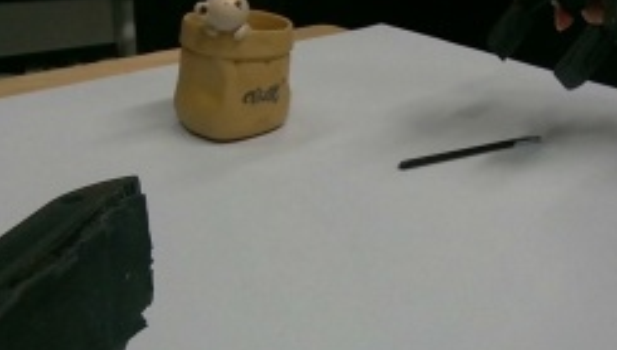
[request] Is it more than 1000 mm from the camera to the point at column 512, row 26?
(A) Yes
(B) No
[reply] B
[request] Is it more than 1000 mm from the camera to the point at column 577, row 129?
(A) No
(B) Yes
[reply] A
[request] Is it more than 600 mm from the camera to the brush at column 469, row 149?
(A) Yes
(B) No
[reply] B
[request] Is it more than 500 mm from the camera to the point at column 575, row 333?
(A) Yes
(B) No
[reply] B
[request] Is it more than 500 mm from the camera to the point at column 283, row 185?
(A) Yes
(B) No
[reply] B
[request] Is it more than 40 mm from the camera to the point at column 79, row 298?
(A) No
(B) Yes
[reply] B
